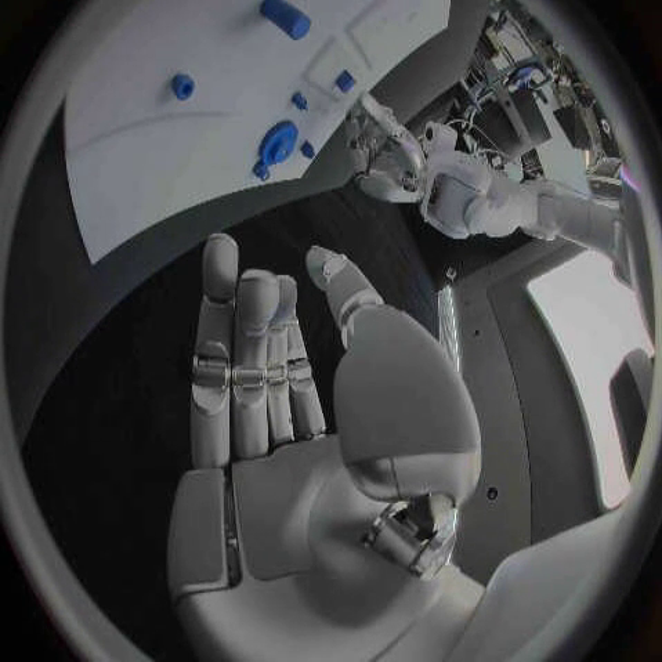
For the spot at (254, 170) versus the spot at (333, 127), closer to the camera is the spot at (254, 170).
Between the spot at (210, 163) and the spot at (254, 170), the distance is 79 mm.
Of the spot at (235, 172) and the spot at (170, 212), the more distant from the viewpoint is the spot at (235, 172).
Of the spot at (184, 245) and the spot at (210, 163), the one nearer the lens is the spot at (210, 163).
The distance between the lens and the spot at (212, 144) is 127 mm.
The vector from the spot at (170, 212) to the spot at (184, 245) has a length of 96 mm.
